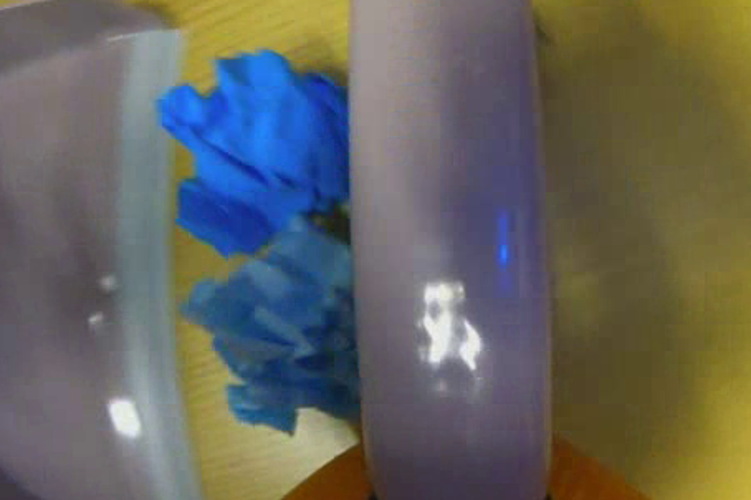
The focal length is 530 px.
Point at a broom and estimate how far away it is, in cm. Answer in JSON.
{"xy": [449, 272], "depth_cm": 9.0}
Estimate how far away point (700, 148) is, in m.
0.165
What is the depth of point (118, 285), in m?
0.171
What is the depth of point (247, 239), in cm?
14.4
